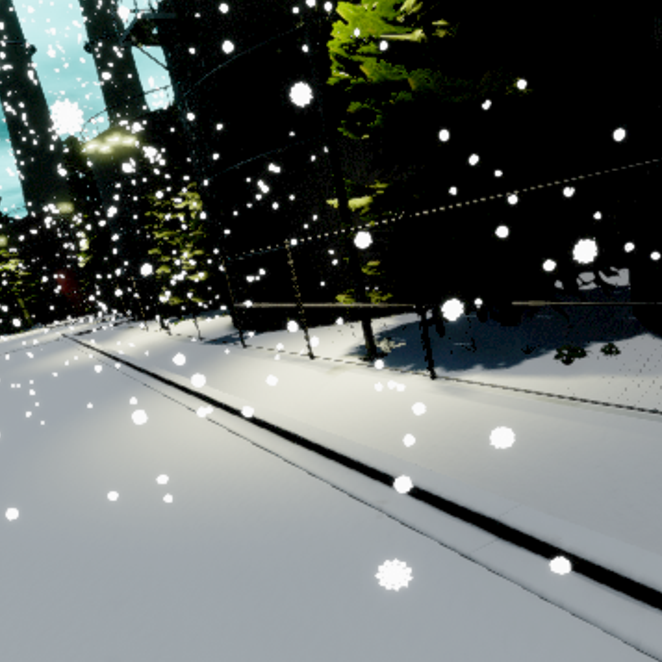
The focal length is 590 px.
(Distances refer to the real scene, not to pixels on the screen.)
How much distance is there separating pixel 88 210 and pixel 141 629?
162 ft

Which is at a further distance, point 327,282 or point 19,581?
point 327,282

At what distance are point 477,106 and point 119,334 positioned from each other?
1201 inches

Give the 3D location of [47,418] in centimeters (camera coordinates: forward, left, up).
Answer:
(1642, 810, -255)

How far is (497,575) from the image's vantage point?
5103mm

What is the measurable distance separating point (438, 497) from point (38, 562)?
5211 millimetres

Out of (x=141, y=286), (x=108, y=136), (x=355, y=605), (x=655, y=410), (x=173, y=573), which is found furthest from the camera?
(x=141, y=286)

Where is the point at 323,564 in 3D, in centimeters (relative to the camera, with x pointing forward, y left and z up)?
(586, 8, -244)

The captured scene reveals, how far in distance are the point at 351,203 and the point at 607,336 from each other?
6.64 meters

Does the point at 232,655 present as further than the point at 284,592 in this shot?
No

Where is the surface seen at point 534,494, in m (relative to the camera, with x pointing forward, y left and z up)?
(6.63, -2.31, -1.89)

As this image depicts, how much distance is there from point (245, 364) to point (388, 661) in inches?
549

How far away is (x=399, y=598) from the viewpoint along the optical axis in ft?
16.6

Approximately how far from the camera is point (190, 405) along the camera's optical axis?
1395cm

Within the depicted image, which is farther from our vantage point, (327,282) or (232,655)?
(327,282)

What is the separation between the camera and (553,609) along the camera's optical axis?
14.9 ft

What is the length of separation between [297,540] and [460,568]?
1967mm

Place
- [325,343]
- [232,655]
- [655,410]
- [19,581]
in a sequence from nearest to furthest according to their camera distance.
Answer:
[232,655], [19,581], [655,410], [325,343]

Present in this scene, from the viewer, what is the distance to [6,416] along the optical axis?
1807 cm

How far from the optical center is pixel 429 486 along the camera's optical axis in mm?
6516

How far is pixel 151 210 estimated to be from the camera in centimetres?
3586

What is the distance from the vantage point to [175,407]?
14.4 metres

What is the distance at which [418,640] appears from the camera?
4.45m
